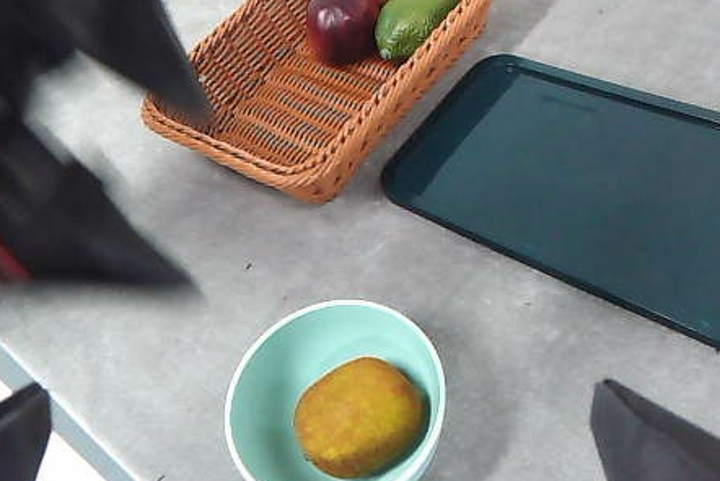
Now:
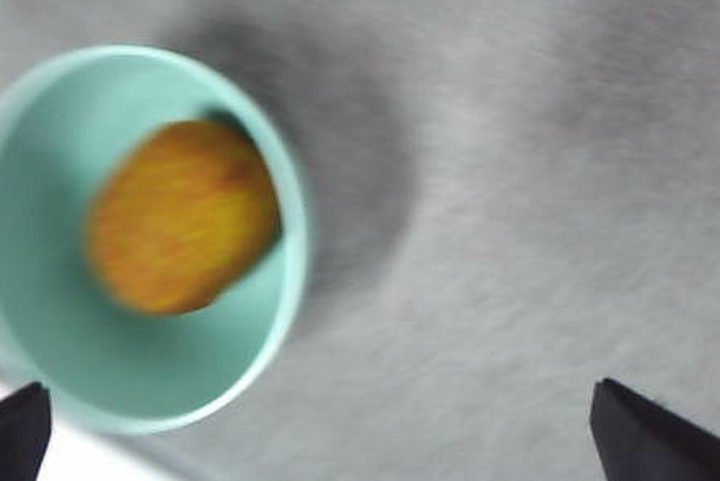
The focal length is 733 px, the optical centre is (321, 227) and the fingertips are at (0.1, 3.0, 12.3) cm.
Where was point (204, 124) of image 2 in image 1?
[387, 363]
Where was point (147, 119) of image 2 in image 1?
[349, 355]
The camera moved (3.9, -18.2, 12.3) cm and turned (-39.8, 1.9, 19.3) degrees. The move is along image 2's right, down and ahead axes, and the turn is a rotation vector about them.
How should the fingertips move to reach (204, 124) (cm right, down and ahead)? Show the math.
Same point in image 1: (387, 363)
Lens distortion: small
Without the rotation = (387, 363) rotated by (39.8, -1.9, -19.3) degrees = (320, -204)
Parallax in y = -204 - 124 = -328 px
Pixels from centre = -204 - 227 = -431 px
Depth = (focal length · move down - pixels from centre · move ahead) / parallax = (733 · (-18.2) - (-431) · 12.3) / (-328) = (-13340.6 - (-5301.3)) / (-328) = -8039.3 / (-328) = 24.5 cm
Right of the camera = (x - centre x) · depth / focal length = (204 - 321) · 24.5 / 733 = -3.9 cm
Down from the camera = (y - centre y) · depth / focal length = (124 - 227) · 24.5 / 733 = -3.4 cm
From the fingertips = (right, down, depth) - fingertips = (-3.9, -3.4, 24.5) - (0.1, 3.0, 12.3) = (-4.0, -6.4, 12.2) cm
Between the fingers? no
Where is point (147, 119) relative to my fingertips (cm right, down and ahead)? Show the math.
Same point in image 1: (349, 355)
Lens distortion: small
Without the rotation = (349, 355) rotated by (39.8, -1.9, -19.3) degrees = (276, -198)
Parallax in y = -198 - 119 = -317 px
Pixels from centre = -198 - 227 = -425 px
Depth = (focal length · move down - pixels from centre · move ahead) / parallax = (733 · (-18.2) - (-425) · 12.3) / (-317) = (-13340.6 - (-5227.5)) / (-317) = -8113.1 / (-317) = 25.6 cm
Right of the camera = (x - centre x) · depth / focal length = (147 - 321) · 25.6 / 733 = -6.1 cm
Down from the camera = (y - centre y) · depth / focal length = (119 - 227) · 25.6 / 733 = -3.8 cm
From the fingertips = (right, down, depth) - fingertips = (-6.1, -3.8, 25.6) - (0.1, 3.0, 12.3) = (-6.2, -6.8, 13.3) cm
Between the fingers? no
